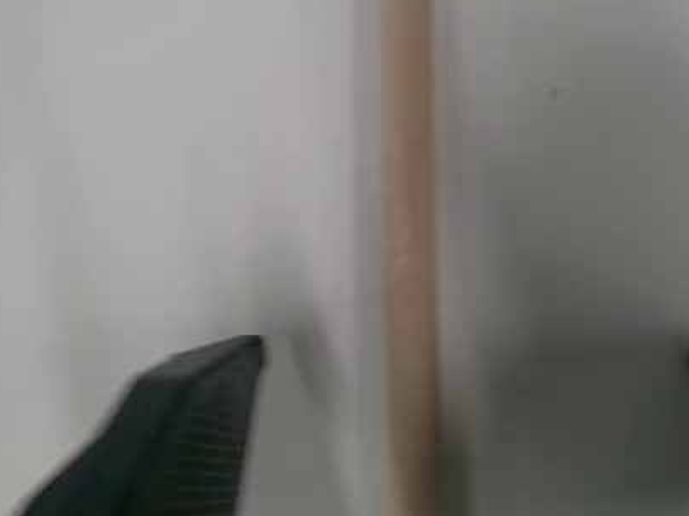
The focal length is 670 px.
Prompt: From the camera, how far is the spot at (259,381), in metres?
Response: ~0.10 metres

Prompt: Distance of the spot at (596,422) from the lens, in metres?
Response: ~0.09 metres

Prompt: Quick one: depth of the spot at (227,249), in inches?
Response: ~5 inches

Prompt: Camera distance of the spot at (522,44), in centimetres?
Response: ~11 centimetres

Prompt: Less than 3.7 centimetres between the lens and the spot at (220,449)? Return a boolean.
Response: False

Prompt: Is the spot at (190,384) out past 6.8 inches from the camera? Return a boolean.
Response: False

